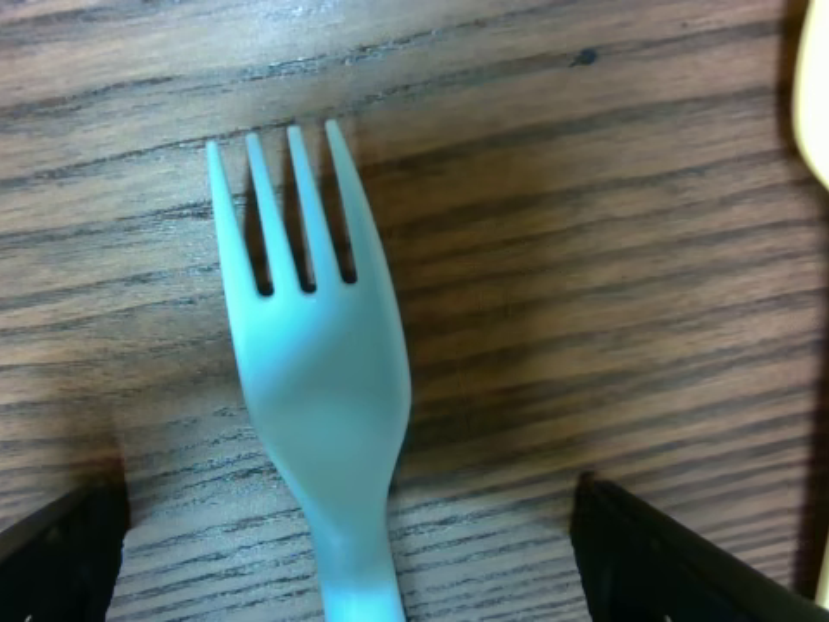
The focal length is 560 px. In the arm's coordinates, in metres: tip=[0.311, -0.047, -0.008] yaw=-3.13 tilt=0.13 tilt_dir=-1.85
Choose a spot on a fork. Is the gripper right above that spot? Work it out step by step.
Fork: at (320, 346)
Going straight down, the gripper lands at: (339, 514)
Gap right in the picture ≈ -0.003 m
Gap up in the picture ≈ 0.032 m
Picture right, in the arm's axes = (cos(yaw), sin(yaw)) = (cos(-3.13), sin(-3.13)) = (-1.000, -0.012)
Picture up, in the arm's axes = (-sin(yaw), cos(yaw)) = (0.012, -1.000)
Move = gap right × picture right + gap up × picture up = -0.003 × (-1.000, -0.012) + 0.032 × (0.012, -1.000) = (0.003, -0.032) m
Target = tip + move = (0.311, -0.047) + (0.003, -0.032) = (0.314, -0.079) m
Length of the move = √(0.003² + (-0.032)²) = 0.032 m
Lined up (within 0.02 m)? 0.032 ≥ 0.02, so no
